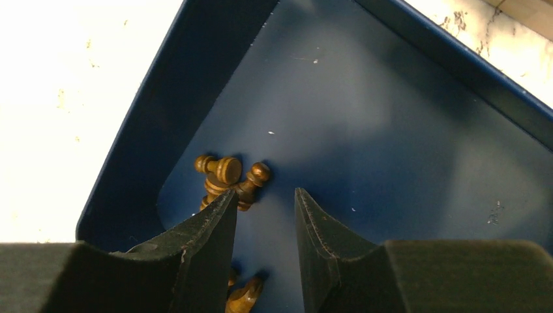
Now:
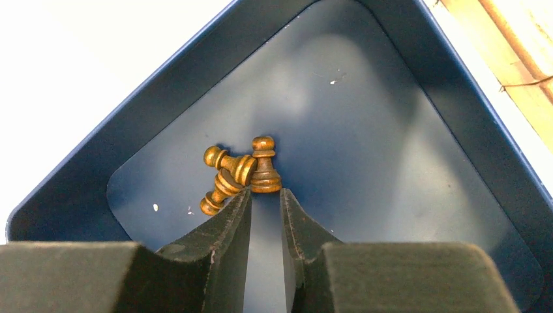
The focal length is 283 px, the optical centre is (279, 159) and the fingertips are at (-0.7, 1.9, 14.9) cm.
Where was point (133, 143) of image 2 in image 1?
[163, 161]
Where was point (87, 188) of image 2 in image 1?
[137, 206]
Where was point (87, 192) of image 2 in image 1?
[139, 210]
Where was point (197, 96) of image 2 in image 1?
[207, 107]
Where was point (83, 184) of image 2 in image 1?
[133, 202]
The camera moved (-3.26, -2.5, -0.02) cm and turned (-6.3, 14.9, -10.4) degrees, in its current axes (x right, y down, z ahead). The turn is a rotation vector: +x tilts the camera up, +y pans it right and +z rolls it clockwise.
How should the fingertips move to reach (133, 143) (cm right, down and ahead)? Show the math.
Match in image 1: (163, 161)
Lens distortion: small
Without the rotation = (163, 161) rotated by (6.3, -14.9, 10.4) degrees = (68, 95)
Parallax in x = 68 - 133 = -65 px
Pixels from centre = 68 - 279 = -211 px
Depth = (focal length * move right - pixels from centre * move ahead) / parallax = (283 * (-3.26) - (-211) * (-0.02)) / (-65) = (-922.58 - 4.22) / (-65) = -926.8 / (-65) = 14.3 cm
Right of the camera = (x - centre x) * depth / focal length = (133 - 279) * 14.3 / 283 = -7.4 cm
Down from the camera = (y - centre y) * depth / focal length = (143 - 159) * 14.3 / 283 = -0.8 cm
Offset = (right, down, depth) - fingertips = (-7.4, -0.8, 14.3) - (-0.7, 1.9, 14.9) = (-6.7, -2.7, -0.6) cm
Is that point where the fingertips would close? no
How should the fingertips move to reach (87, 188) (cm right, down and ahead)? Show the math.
Match in image 1: (137, 206)
Lens distortion: small
Without the rotation = (137, 206) rotated by (6.3, -14.9, 10.4) degrees = (25, 142)
Parallax in x = 25 - 87 = -62 px
Pixels from centre = 25 - 279 = -254 px
Depth = (focal length * move right - pixels from centre * move ahead) / parallax = (283 * (-3.26) - (-254) * (-0.02)) / (-62) = (-922.58 - 5.08) / (-62) = -927.66 / (-62) = 15.0 cm
Right of the camera = (x - centre x) * depth / focal length = (87 - 279) * 15.0 / 283 = -10.2 cm
Down from the camera = (y - centre y) * depth / focal length = (188 - 159) * 15.0 / 283 = 1.5 cm
Offset = (right, down, depth) - fingertips = (-10.2, 1.5, 15.0) - (-0.7, 1.9, 14.9) = (-9.5, -0.4, 0.1) cm
Is that point where the fingertips would close? no
